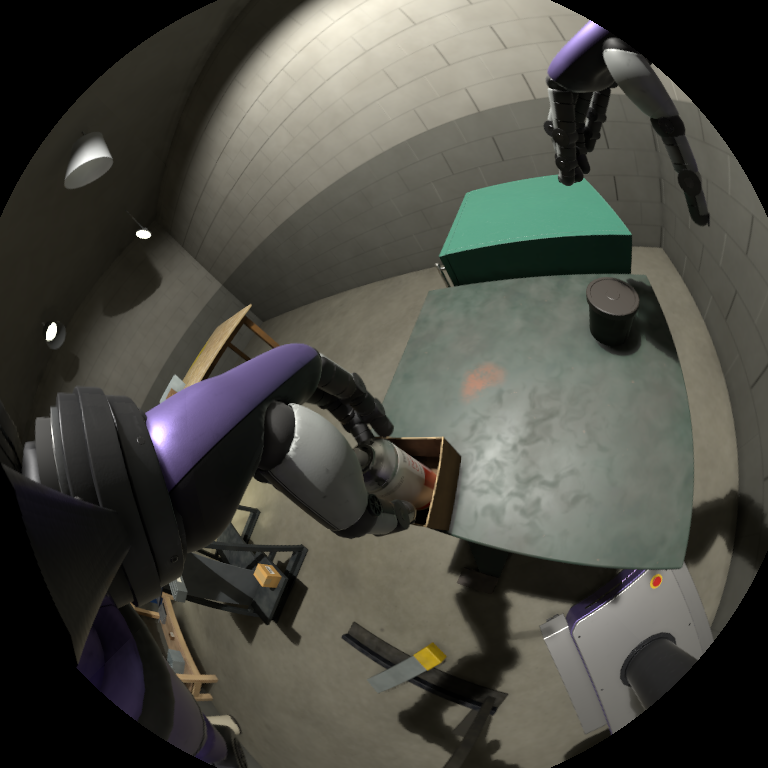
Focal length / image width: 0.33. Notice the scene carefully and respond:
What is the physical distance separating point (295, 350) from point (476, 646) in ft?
4.16

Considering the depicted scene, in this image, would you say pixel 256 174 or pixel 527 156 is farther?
pixel 256 174

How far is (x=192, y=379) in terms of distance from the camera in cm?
165.0

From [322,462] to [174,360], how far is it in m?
5.01

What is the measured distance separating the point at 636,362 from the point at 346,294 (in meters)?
3.12

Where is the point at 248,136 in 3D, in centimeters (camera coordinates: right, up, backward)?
(-130.9, 239.0, -132.4)

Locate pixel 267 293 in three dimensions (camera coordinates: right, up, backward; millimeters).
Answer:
(-1982, 1540, -3791)

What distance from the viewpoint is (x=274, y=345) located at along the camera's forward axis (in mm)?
1968

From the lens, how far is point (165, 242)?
114.59 inches

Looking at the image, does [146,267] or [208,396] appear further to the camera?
[146,267]

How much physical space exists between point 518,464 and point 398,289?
2353 millimetres

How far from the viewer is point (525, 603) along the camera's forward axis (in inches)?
24.24

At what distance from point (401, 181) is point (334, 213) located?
2.630 feet

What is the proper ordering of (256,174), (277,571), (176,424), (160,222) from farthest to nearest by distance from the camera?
1. (160,222)
2. (256,174)
3. (277,571)
4. (176,424)

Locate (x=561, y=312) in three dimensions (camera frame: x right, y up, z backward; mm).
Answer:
(327, 132, -371)

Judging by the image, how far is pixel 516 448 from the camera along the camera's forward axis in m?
0.31

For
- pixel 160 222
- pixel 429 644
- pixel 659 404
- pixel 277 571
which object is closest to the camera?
pixel 659 404

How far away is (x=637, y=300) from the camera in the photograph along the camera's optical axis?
216 millimetres

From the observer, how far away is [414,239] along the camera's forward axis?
82.10 inches

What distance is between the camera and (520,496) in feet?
0.88

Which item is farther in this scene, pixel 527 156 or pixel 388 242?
pixel 388 242

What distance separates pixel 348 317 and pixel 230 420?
2.66m

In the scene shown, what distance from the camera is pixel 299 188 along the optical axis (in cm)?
187.2
